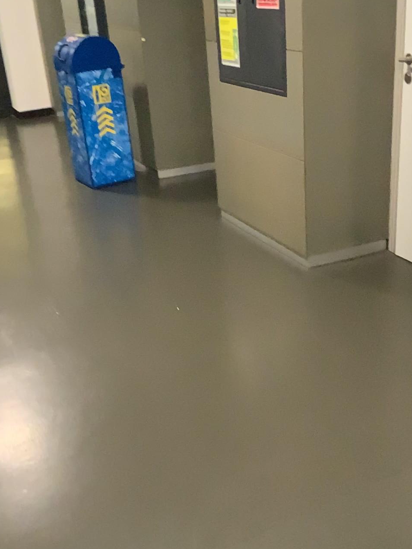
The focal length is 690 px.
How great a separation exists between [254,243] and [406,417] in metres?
1.78

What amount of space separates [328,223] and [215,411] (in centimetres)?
140

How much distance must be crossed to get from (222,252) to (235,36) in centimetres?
116

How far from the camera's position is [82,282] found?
3.63 m

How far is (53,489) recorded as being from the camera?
2.17m

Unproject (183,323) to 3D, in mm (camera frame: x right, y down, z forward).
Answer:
(-102, 222, 3095)

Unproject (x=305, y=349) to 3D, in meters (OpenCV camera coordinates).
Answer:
(0.41, 0.31, 2.80)

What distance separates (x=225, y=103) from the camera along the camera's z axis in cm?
392

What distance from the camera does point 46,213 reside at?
4.76m

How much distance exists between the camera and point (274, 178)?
363cm

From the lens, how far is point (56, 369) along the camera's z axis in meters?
2.84

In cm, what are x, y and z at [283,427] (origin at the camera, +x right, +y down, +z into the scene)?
(27, 53, 235)

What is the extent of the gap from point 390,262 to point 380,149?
587 mm

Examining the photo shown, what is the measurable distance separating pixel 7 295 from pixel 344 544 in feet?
7.51

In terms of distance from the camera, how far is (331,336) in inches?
113

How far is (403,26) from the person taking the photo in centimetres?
320

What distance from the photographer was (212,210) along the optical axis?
4568mm

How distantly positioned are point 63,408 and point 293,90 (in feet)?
5.87
